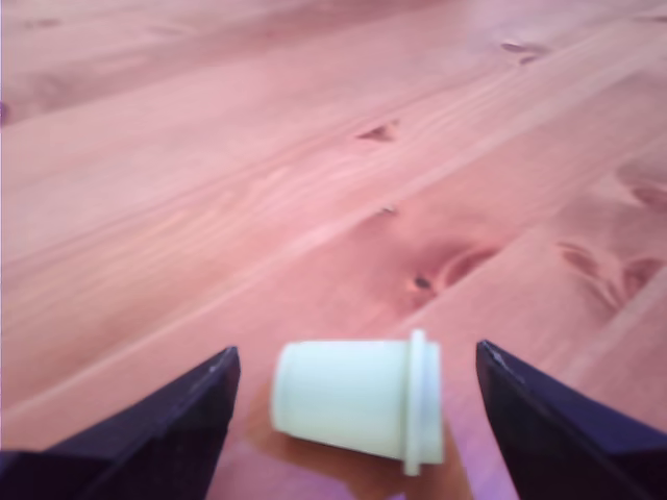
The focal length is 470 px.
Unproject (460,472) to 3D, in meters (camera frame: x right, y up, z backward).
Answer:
(0.035, -0.062, -0.134)

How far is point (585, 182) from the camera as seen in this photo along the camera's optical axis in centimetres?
22.8

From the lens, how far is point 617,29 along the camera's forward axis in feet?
1.157

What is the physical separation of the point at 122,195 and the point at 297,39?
165mm

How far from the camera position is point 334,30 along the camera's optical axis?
30.9 centimetres

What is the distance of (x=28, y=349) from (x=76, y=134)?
0.111 meters

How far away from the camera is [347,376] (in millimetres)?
122

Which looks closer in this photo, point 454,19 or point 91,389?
point 91,389

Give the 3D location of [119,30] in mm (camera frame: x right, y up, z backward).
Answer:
(-130, 134, -283)

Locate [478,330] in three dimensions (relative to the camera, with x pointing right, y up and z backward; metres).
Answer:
(0.050, -0.027, -0.166)

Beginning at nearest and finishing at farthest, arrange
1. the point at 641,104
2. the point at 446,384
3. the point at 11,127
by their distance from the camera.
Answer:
the point at 446,384 → the point at 11,127 → the point at 641,104

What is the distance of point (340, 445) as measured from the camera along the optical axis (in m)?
0.122

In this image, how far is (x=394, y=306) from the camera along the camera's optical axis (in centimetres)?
17.0

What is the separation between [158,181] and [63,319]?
71 millimetres

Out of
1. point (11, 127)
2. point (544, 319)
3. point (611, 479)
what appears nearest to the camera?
point (611, 479)

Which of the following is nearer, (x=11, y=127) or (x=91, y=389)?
(x=91, y=389)

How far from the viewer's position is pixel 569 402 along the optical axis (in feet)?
0.297

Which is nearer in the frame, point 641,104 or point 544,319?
point 544,319

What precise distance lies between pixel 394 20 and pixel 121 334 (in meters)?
0.280

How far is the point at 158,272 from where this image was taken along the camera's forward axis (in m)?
0.170

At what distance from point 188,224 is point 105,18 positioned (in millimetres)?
189

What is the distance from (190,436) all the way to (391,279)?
0.099 m

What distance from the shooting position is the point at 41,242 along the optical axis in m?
0.174
